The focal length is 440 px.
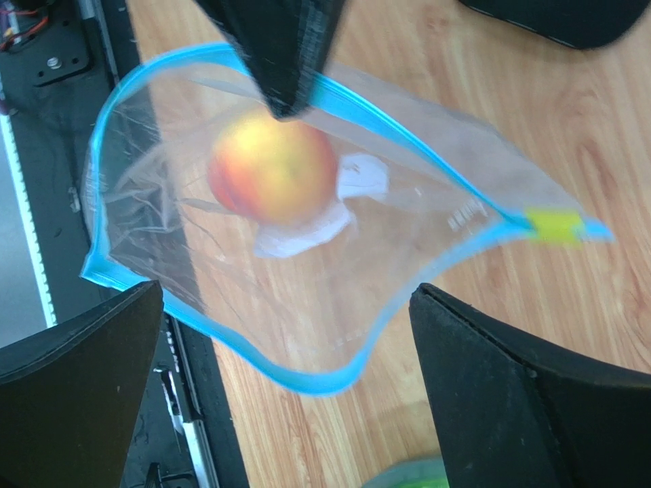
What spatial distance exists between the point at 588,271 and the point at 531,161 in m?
0.10

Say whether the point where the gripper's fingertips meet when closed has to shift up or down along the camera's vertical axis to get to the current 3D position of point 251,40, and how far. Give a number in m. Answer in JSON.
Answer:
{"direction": "up", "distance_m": 0.082}

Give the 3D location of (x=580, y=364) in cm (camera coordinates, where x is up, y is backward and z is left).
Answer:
(-2.2, -8.5, -4.7)

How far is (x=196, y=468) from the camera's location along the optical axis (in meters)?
0.41

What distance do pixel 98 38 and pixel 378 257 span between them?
35.4 centimetres

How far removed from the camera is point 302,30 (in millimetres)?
131

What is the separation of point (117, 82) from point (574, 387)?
1.537ft

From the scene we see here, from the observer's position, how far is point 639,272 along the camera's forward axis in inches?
14.95

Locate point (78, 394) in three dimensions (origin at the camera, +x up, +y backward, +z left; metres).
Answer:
(-0.032, -0.087, 0.052)

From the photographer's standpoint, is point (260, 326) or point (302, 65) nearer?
point (302, 65)

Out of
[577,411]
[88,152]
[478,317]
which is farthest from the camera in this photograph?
[88,152]

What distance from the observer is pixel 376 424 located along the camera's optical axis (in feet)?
1.31

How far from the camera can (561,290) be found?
385mm

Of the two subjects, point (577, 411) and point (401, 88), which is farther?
point (401, 88)

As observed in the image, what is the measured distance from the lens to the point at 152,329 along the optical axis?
136 mm

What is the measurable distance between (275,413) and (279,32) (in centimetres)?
35.5

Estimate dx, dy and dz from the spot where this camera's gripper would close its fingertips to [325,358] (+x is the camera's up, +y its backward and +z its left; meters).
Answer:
(-0.088, -0.253, -0.014)

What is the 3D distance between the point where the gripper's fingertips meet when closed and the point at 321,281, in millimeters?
254

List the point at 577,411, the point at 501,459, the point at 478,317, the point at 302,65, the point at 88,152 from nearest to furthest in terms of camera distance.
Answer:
the point at 577,411 < the point at 501,459 < the point at 478,317 < the point at 302,65 < the point at 88,152

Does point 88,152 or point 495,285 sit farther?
point 88,152

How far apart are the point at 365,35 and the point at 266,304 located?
0.859 ft

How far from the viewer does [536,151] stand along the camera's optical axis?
0.39m

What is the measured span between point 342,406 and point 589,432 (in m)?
0.36

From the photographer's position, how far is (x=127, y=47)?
41.9 centimetres

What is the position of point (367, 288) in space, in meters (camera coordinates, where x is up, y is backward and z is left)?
(-0.040, -0.398, -0.036)

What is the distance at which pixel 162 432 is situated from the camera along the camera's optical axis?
41.3 centimetres

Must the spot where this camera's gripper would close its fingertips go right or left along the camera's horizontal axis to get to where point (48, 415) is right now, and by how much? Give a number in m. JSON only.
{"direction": "left", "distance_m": 0.037}
